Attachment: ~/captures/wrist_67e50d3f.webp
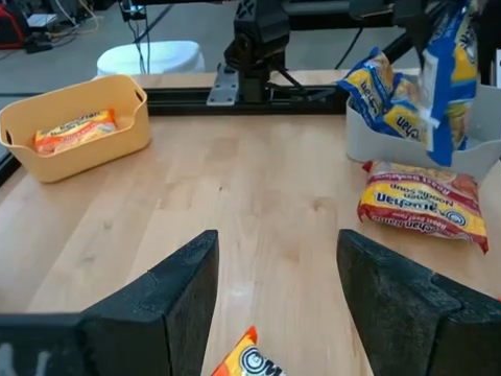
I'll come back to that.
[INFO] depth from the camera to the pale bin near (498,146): 38.4 centimetres
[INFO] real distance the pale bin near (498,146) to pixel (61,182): 57.4 centimetres
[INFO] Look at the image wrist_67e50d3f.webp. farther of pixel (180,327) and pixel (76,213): pixel (76,213)
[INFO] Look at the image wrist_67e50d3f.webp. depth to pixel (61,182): 49.5 centimetres
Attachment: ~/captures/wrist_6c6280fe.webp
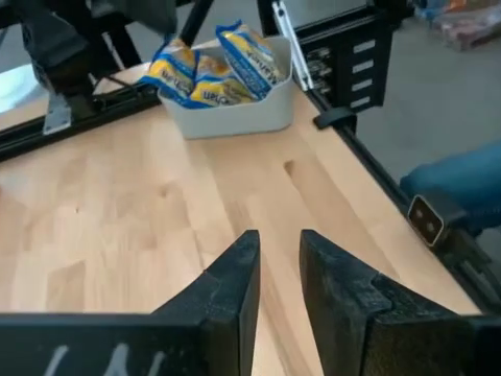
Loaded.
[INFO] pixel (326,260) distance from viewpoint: 8.1 centimetres
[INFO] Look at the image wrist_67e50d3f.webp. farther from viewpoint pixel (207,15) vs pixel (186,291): pixel (207,15)
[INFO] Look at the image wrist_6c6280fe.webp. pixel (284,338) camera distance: 31.5 centimetres
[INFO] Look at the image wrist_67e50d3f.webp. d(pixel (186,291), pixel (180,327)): 0.7 centimetres
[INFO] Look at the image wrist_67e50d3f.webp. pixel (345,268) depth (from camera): 9.8 centimetres
